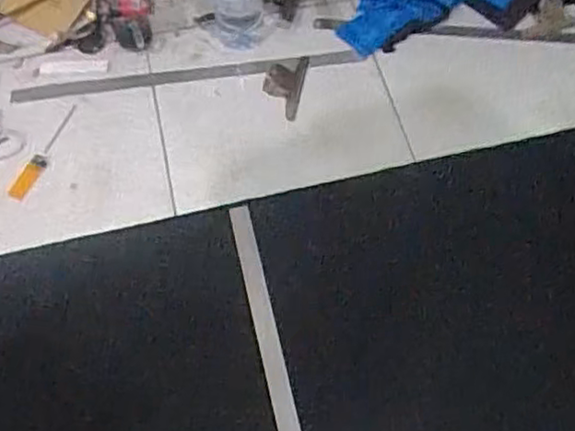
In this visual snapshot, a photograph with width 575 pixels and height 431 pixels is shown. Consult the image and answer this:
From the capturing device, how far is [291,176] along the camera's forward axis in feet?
3.636

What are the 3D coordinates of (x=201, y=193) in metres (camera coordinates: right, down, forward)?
(-0.140, -0.036, 1.112)

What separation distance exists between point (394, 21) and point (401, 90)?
0.431 feet

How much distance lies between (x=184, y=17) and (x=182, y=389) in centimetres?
66.1

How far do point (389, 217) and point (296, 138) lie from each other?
22.0cm

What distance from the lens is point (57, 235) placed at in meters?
1.077

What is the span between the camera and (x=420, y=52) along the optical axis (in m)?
1.189

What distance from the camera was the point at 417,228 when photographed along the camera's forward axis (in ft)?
3.468

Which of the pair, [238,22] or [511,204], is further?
[238,22]

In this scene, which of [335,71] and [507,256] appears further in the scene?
[335,71]

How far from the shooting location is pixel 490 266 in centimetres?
103.4

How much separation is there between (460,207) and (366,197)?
0.150m

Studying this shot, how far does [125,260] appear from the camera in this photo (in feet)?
3.526

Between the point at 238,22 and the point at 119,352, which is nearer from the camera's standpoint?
the point at 119,352

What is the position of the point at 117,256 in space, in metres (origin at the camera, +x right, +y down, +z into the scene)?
(-0.263, 0.063, 1.073)

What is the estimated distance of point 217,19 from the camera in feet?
3.997

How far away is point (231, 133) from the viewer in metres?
1.159

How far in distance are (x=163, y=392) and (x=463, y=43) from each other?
2.583 ft

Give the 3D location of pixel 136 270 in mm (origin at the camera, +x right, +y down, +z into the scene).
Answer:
(-234, 85, 1076)

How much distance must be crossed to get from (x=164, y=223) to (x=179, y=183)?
0.254 ft

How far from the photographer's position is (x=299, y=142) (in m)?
1.146
